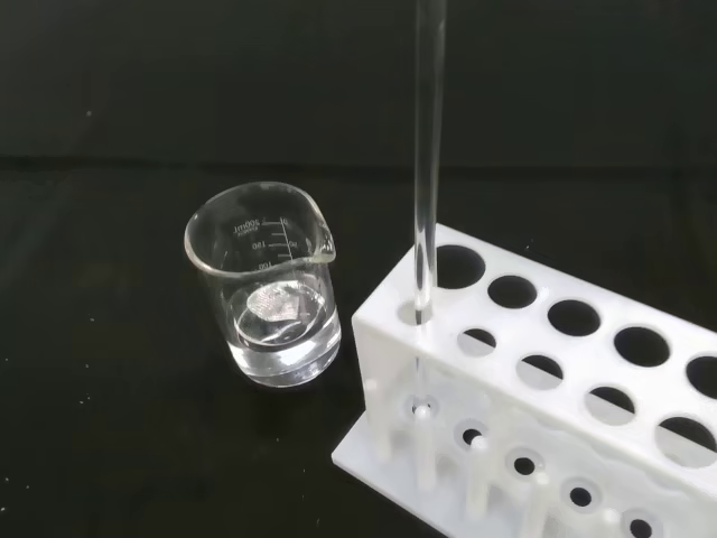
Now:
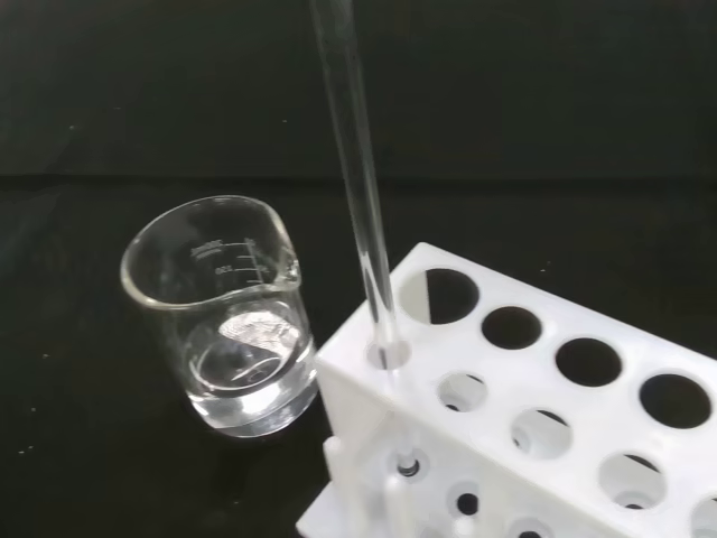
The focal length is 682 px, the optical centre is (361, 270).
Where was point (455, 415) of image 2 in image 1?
[472, 359]
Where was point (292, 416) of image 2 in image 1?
[318, 370]
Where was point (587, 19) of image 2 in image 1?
[564, 19]
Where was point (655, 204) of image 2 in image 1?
[623, 189]
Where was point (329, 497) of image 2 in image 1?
[357, 433]
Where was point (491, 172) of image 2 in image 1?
[481, 159]
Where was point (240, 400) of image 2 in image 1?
[277, 354]
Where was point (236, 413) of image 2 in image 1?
[275, 364]
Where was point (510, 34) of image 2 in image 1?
[494, 31]
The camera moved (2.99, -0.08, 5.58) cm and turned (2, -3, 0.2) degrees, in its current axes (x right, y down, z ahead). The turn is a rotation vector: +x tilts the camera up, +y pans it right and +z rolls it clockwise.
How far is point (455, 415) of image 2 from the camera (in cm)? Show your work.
In image 1: (472, 359)
Lens distortion: small
Corrected for the turn = (472, 359) rotated by (-2, 3, -0.2) degrees = (510, 384)
Disparity in x = 510 - 455 = 55 px
Pixels from centre = 510 - 361 = 149 px
Depth = (focal length × move right - pixels from centre × move ahead) / disparity = (682 × 2.99 - 149 × 5.58) / 55 = (2039.18 - 831.42) / 55 = 1207.76 / 55 = 22.0 cm
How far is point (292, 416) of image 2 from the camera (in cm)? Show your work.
In image 1: (318, 370)
Lens distortion: small
Corrected for the turn = (318, 370) rotated by (-2, 3, -0.2) degrees = (354, 394)
Disparity in x = 354 - 292 = 62 px
Pixels from centre = 354 - 361 = -7 px
Depth = (focal length × move right - pixels from centre × move ahead) / disparity = (682 × 2.99 - (-7) × 5.58) / 62 = (2039.18 - (-39.06)) / 62 = 2078.24 / 62 = 33.5 cm
